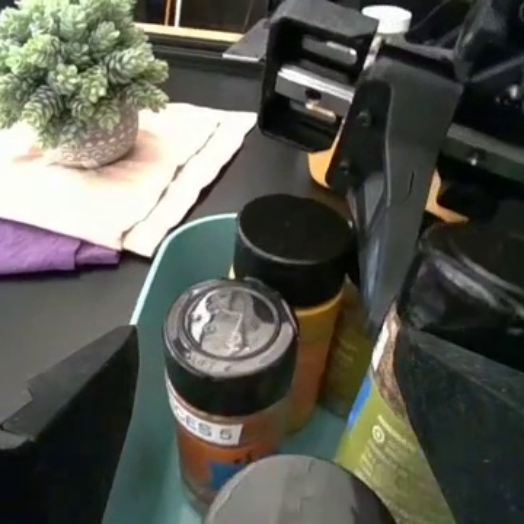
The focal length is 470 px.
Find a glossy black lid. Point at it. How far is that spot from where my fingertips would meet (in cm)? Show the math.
Where the fingertips would meet: at (256, 349), depth ≈ 11.0 cm
Glossy black lid: at (229, 328), depth ≈ 15.2 cm
Ahead = object depth − fingertip depth = 15.2 − 11.0 = 4.2 cm
Right of the fingertips ≈ -0.5 cm
Down from the fingertips ≈ 0.1 cm
Distance = √(ahead² + right² + down²) = √(4.2² + (-0.5)² + 0.1²) = 4.2 cm
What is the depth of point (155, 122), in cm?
48.6
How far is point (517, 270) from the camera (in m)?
0.107
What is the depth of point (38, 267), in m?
0.323
